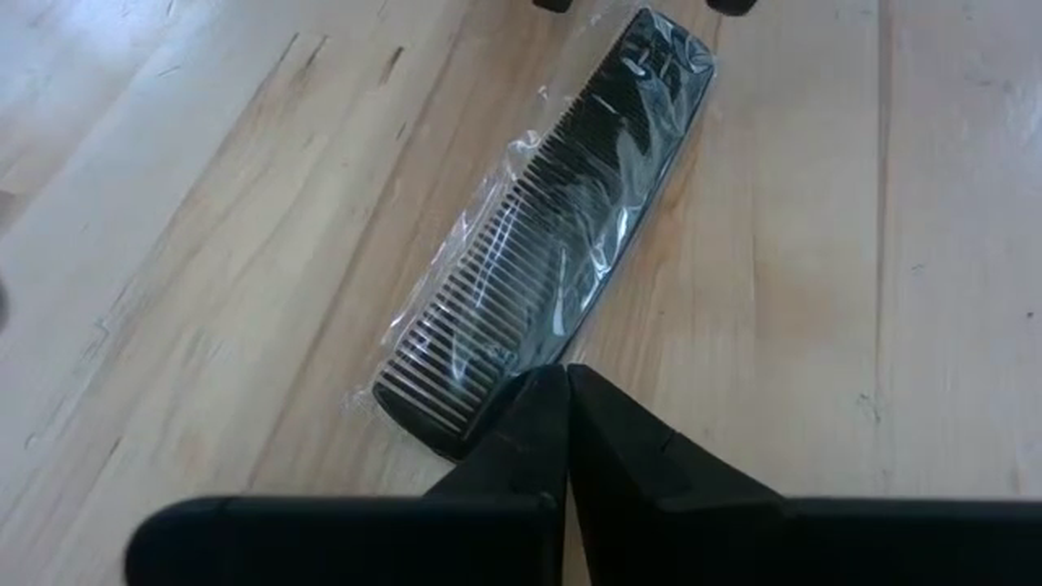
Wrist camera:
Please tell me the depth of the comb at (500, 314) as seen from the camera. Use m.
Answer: 0.109 m
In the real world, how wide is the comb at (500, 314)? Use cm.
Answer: 3.1 cm
